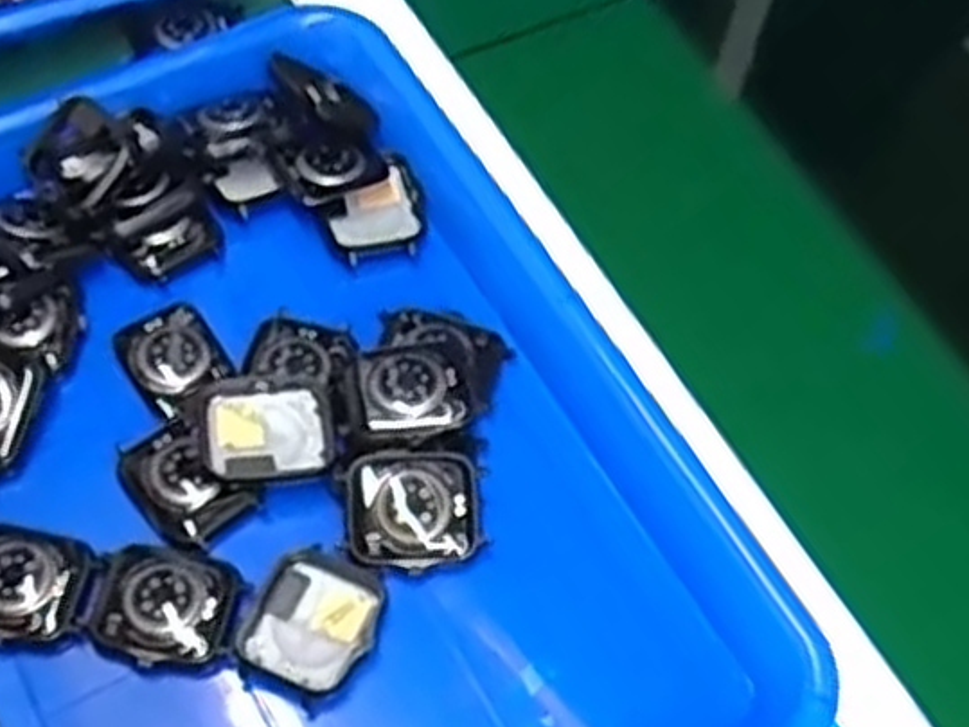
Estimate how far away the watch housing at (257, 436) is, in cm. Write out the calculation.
Edge pixels: (196, 428), (334, 428)
Physical size ≈ 4.6 cm
Size in the image = 334 − 196 = 138 px
Focal length ≈ 1310 px
Depth = focal length × physical size ÷ size in the image = 1310 × 4.6 ÷ 138 = 43.7 cm
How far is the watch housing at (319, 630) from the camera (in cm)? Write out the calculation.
Edge pixels: (347, 558), (282, 684)
Physical size ≈ 4.4 cm
Size in the image = √((347 − 282)² + (684 − 558)²) = 142 px
Depth = focal length × physical size ÷ size in the image = 1310 × 4.4 ÷ 142 = 40.6 cm
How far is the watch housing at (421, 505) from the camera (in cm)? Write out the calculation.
Edge pixels: (344, 512), (481, 512)
Physical size ≈ 4.4 cm
Size in the image = 481 − 344 = 137 px
Depth = focal length × physical size ÷ size in the image = 1310 × 4.4 ÷ 137 = 42.1 cm
